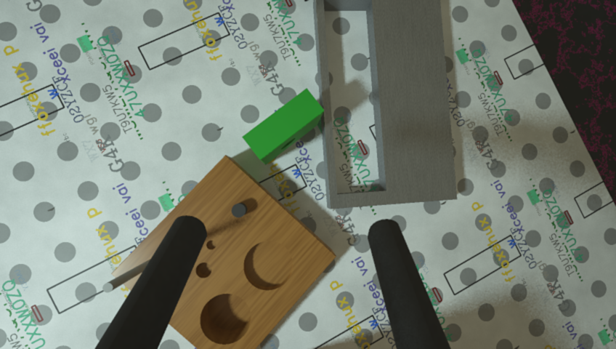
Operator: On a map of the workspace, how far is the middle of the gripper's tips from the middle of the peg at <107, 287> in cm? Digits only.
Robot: 10.7
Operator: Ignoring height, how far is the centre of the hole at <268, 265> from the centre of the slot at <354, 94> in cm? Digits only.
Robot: 16.6
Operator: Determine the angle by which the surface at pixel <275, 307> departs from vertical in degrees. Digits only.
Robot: 90
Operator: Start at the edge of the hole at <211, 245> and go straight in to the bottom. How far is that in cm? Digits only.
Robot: 0.4
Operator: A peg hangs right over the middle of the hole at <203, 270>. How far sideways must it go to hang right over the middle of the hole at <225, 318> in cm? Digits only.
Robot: 4.3
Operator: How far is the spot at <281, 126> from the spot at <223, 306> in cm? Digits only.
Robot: 16.7
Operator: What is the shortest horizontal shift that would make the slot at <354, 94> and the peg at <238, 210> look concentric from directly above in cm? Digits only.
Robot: 14.2
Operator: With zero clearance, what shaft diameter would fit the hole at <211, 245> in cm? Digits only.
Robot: 0.8
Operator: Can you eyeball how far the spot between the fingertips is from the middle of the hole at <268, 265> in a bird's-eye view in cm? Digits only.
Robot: 5.2
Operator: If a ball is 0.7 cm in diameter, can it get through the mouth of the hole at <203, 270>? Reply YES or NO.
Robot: YES.
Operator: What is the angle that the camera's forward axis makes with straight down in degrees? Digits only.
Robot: 5
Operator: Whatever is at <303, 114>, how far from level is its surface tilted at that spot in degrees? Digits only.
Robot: 0
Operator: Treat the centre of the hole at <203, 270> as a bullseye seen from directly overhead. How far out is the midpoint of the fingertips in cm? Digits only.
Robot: 8.5
